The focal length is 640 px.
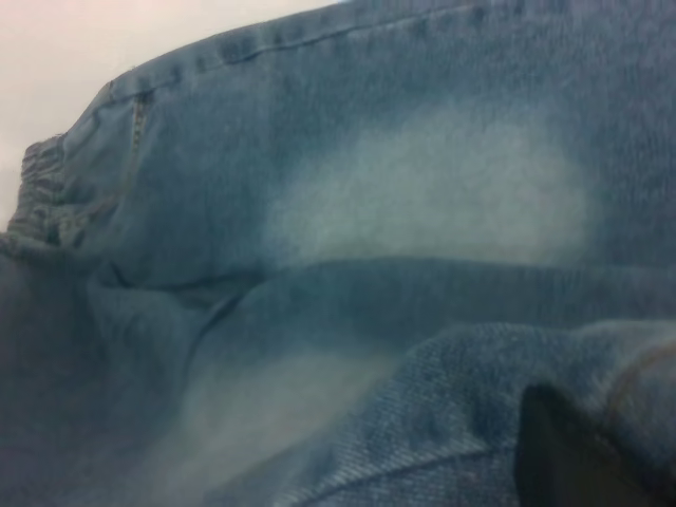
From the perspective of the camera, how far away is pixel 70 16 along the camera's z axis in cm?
54.6

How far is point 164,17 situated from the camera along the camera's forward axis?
0.48 metres
